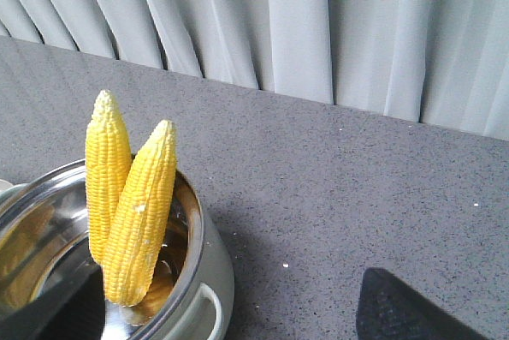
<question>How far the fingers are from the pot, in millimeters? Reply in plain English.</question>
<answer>Around 392 mm, I'd say.</answer>
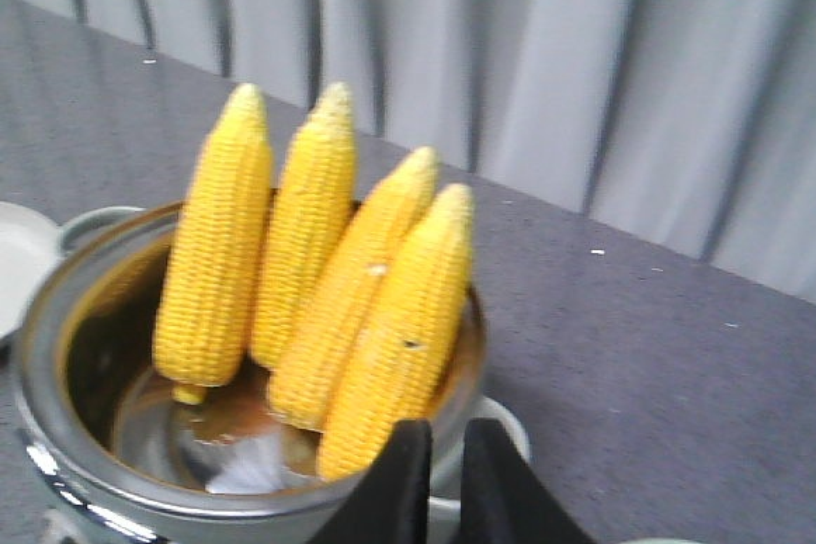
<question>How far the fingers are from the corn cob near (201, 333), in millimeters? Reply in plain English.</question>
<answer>Around 313 mm, I'd say.</answer>
